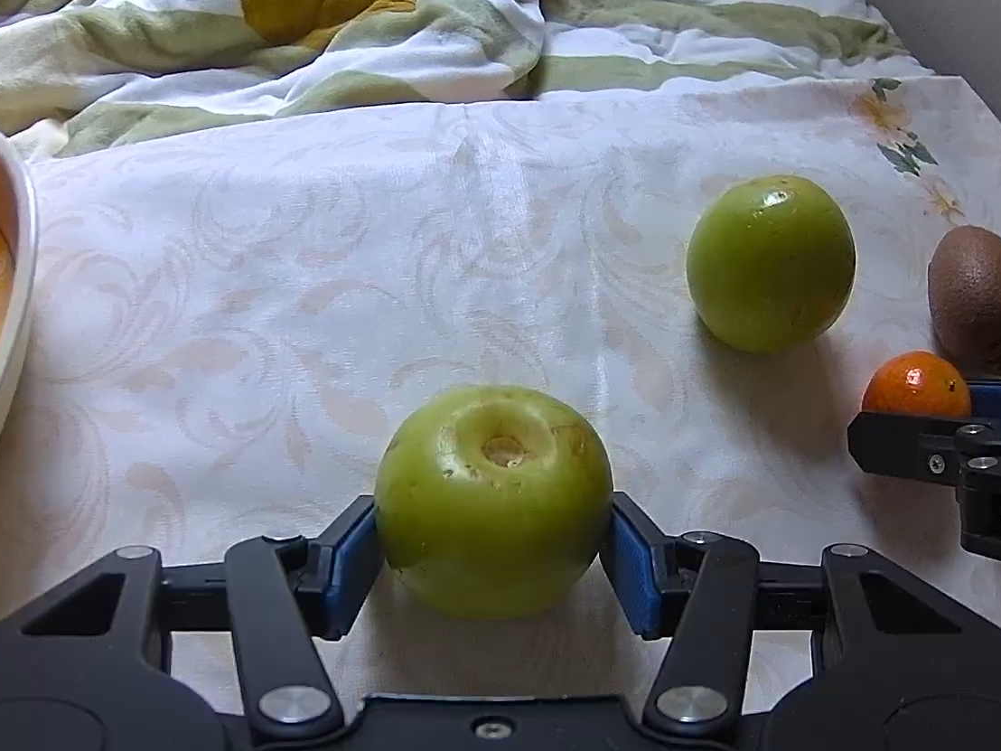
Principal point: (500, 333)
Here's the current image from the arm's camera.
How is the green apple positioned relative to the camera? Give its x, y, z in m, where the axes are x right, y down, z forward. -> [0.000, 0.025, 0.116]
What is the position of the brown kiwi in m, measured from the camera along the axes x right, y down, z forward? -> [0.167, -0.019, 0.182]
